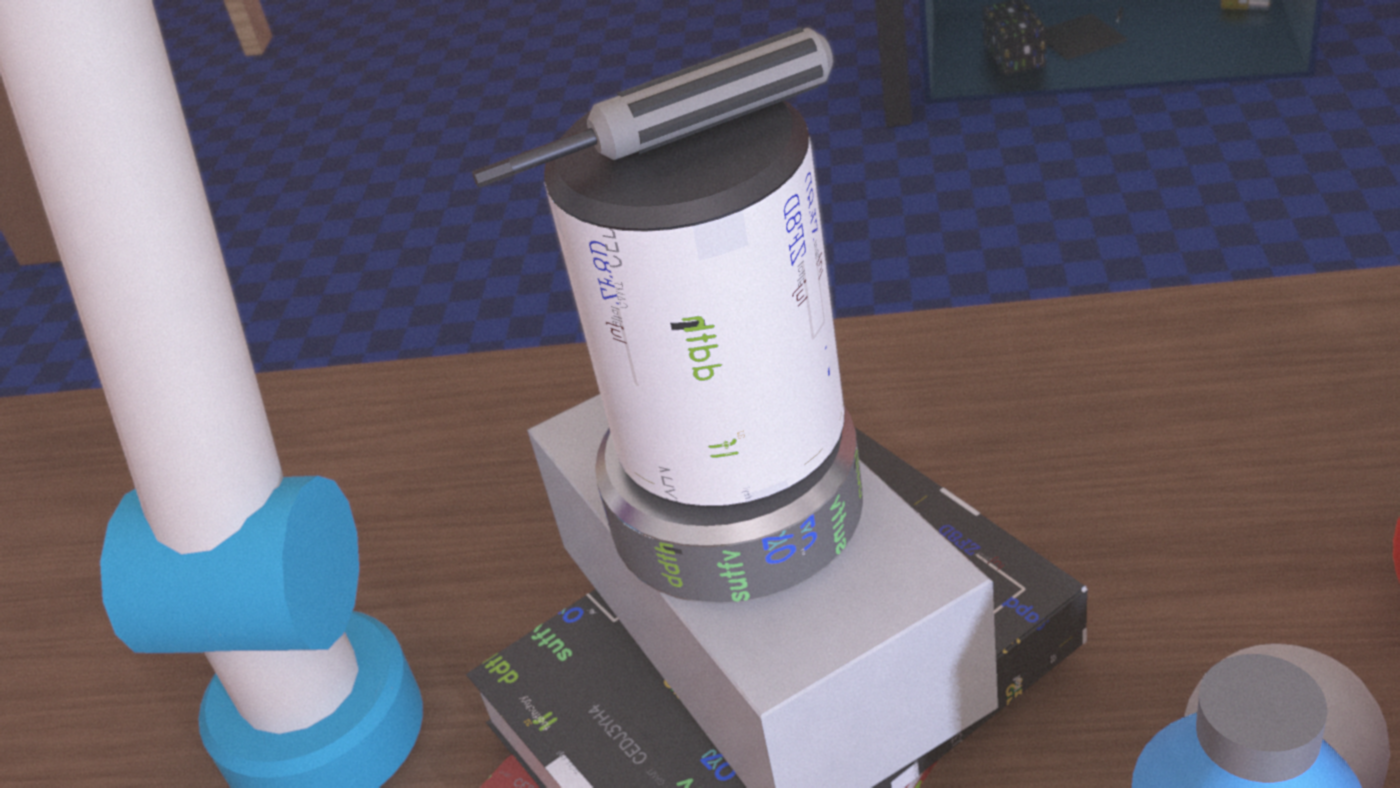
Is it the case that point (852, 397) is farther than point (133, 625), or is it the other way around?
point (852, 397)

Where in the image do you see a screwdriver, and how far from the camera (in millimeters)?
(687, 101), 387 millimeters

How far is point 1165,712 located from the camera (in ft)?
1.734

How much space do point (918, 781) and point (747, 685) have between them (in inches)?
4.74

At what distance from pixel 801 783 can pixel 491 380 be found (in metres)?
0.343

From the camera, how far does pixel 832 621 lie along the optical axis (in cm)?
44.8

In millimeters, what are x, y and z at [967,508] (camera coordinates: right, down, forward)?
(104, 45, 565)

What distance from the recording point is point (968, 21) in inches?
94.56

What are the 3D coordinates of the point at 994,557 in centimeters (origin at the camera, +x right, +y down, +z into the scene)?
(11.0, 6.1, 54.3)

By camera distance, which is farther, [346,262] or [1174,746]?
[346,262]

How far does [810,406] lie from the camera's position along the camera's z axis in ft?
1.403

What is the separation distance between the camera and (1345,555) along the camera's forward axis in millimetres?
570

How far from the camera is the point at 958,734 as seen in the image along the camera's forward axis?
0.517m

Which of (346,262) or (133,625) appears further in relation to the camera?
(346,262)

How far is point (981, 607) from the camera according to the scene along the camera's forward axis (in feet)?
1.493

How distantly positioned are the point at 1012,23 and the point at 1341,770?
78.66 inches

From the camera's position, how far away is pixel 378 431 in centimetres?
72.3

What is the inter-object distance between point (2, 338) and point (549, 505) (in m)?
1.776
